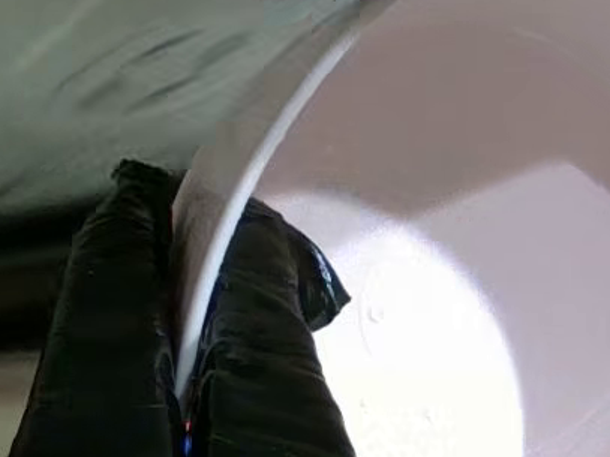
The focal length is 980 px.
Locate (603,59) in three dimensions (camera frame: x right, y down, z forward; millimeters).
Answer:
(47, -27, 180)

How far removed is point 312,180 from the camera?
17.2 cm

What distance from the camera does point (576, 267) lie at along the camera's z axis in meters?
0.195

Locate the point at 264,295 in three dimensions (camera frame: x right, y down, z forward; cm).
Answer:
(-0.5, 0.7, 11.0)

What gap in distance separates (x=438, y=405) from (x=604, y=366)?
33 mm

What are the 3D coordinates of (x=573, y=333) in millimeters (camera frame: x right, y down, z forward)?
(47, 20, 197)

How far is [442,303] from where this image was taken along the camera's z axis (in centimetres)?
18.9

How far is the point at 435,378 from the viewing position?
190 millimetres

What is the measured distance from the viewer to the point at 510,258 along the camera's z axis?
19.1 centimetres

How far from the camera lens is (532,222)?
190 millimetres

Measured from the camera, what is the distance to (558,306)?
19.6cm

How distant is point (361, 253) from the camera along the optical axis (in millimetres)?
180

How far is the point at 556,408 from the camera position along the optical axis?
20.0 centimetres
